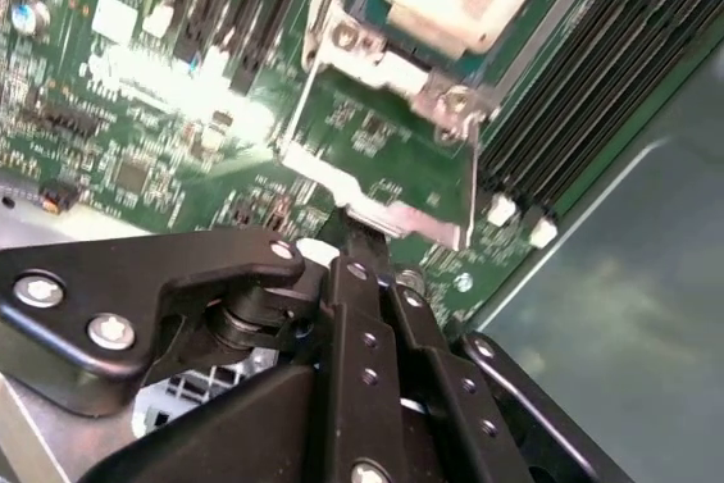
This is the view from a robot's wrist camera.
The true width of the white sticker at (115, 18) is 1.4cm.
